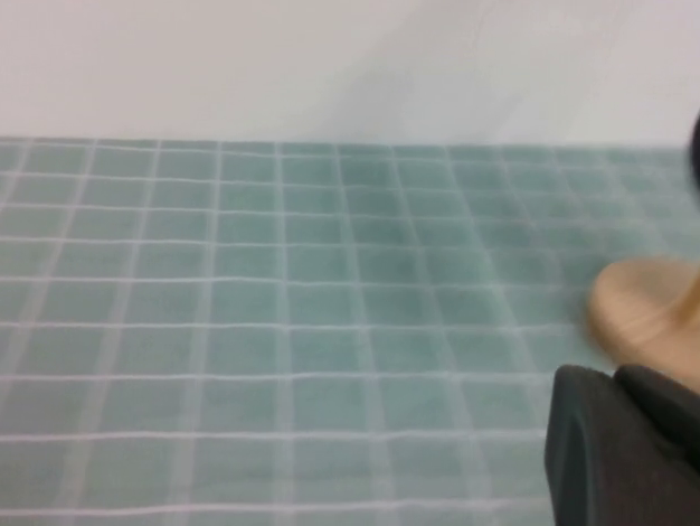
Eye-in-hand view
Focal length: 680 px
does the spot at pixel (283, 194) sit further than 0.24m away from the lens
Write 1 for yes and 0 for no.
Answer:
1
